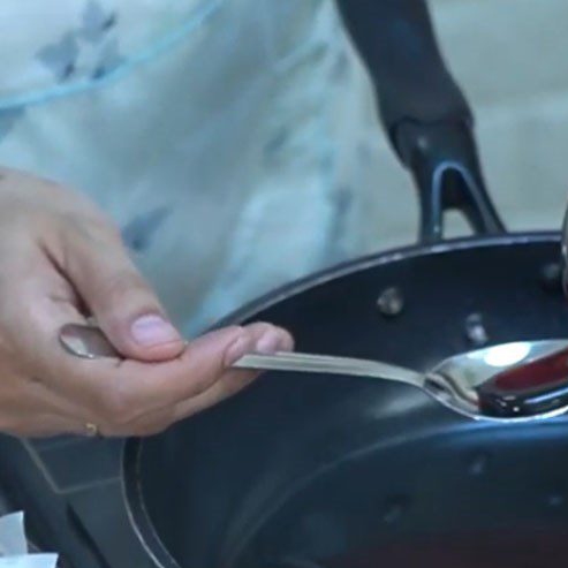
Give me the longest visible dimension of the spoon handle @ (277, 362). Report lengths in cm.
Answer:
11.1 cm
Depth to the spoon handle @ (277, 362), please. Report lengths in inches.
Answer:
31.4 in
